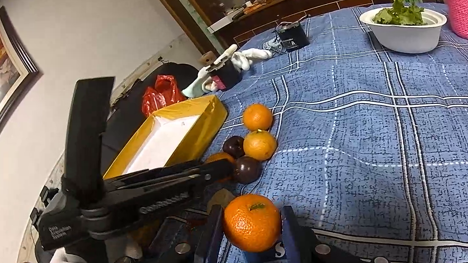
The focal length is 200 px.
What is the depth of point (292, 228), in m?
0.095
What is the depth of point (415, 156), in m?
0.120
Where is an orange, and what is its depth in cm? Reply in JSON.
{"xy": [252, 218], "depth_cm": 10.7}
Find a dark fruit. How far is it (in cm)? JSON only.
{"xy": [248, 168], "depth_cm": 19.3}
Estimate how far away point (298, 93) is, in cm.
25.3
